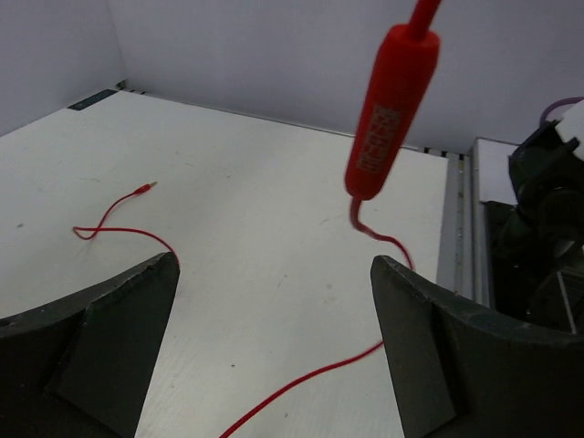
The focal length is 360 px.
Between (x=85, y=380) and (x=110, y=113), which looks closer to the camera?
(x=85, y=380)

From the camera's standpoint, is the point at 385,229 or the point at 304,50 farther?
the point at 304,50

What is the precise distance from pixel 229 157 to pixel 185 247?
0.202 meters

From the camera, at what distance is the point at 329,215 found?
46.7 centimetres

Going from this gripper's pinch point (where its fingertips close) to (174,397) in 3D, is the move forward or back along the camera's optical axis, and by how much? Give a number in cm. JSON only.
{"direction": "forward", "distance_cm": 13.9}

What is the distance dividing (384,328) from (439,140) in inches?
23.63

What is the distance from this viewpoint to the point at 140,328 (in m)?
0.116

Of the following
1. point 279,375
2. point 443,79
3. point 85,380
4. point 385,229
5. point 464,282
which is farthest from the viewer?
point 443,79

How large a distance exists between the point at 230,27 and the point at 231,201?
0.376 metres

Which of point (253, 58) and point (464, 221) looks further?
point (253, 58)

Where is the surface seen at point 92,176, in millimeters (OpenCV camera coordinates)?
(-278, -66, 513)

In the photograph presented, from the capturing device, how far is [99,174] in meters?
0.518

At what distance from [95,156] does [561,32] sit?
2.333 ft

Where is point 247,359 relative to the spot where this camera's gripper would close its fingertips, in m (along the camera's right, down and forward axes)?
(-0.028, 0.104, 0.166)

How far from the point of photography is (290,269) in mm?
396

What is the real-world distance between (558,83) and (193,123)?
1.951 ft

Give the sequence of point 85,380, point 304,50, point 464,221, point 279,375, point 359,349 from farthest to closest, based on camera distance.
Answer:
point 304,50, point 464,221, point 359,349, point 279,375, point 85,380

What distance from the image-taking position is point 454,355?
0.249 feet

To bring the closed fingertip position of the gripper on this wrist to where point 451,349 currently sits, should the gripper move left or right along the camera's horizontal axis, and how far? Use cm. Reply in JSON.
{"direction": "right", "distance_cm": 4.1}

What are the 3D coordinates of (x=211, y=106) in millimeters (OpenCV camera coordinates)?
(-159, -250, 770)

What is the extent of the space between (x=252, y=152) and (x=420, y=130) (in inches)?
12.21

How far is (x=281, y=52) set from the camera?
0.650m

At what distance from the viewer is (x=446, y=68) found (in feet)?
1.889

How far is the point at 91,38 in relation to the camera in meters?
0.701

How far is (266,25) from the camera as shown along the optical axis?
63.1 centimetres

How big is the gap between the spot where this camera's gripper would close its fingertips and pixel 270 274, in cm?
24.4

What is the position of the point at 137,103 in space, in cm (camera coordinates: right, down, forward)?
(-29.2, -23.5, 70.2)
